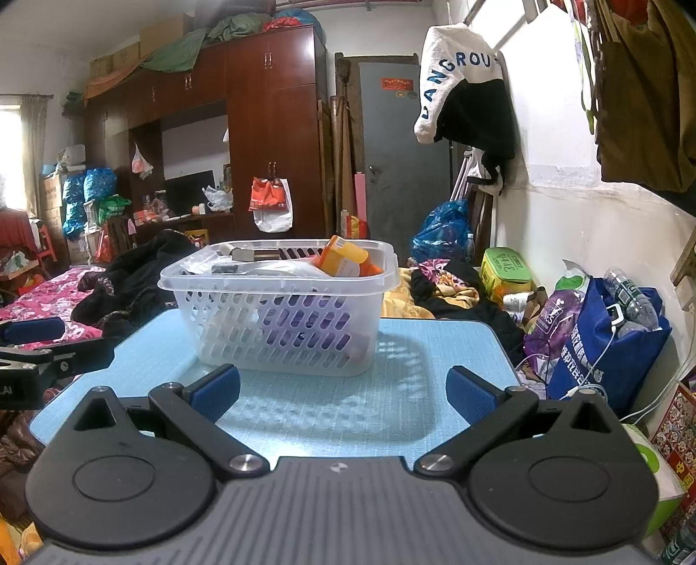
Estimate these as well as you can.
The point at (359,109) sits 250.3 cm from the camera.
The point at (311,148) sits 235.8 cm from the camera.
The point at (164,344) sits 44.9 cm from the camera.
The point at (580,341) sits 58.9 cm from the camera.
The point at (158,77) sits 219.7 cm from the camera.
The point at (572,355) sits 61.5 cm from the camera.
